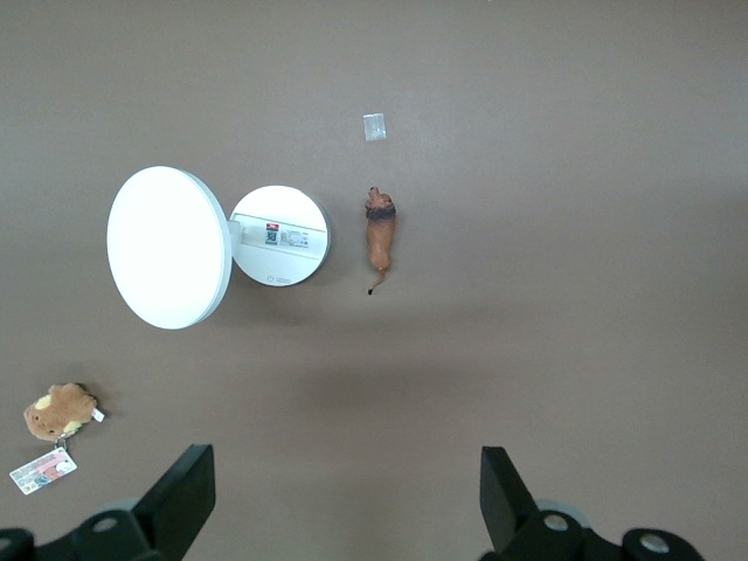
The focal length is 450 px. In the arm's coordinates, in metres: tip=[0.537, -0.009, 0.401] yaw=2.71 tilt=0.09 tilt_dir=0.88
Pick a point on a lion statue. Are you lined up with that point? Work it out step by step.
Lion statue: pixel (379, 239)
Spot straight below the gripper: (377, 276)
Error right in the image ≈ 0.004 m
Error up in the image ≈ 0.051 m
Image right, in the arm's axes = (cos(yaw), sin(yaw)) = (cos(2.71), sin(2.71)) = (-0.908, 0.418)
Image up, in the arm's axes = (-sin(yaw), cos(yaw)) = (-0.418, -0.908)
Move = error right × image right + error up × image up = 0.004 × (-0.908, 0.418) + 0.051 × (-0.418, -0.908) = (-0.025, -0.045) m
New position = tip + move = (0.537, -0.009) + (-0.025, -0.045) = (0.512, -0.054) m
Length of the move = √((-0.025)² + (-0.045)²) = 0.051 m
Lined up (within 0.02 m)? 0.051 ≥ 0.02, so no
